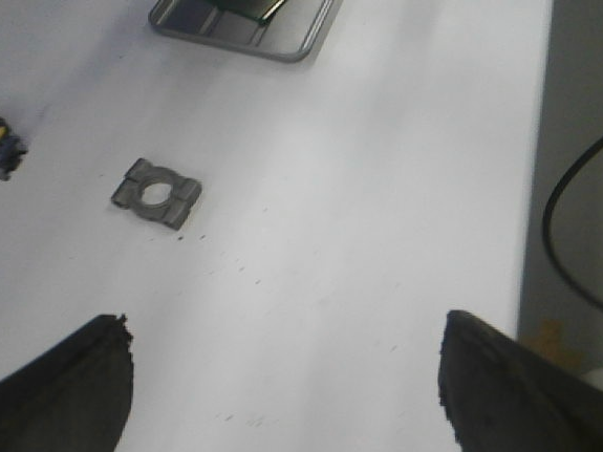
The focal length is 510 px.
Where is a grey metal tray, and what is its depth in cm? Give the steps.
Location: (286, 39)
Endpoints: (156, 30), (319, 30)
Size in the image = 319 - 156 = 163 px
Physical size ≈ 13.9 cm
Distance = focal length · physical size / size in the image = 510 · 13.9 / 163 = 43.5 cm
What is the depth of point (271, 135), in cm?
38.6
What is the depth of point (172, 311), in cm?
31.9
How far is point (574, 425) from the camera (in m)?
0.070
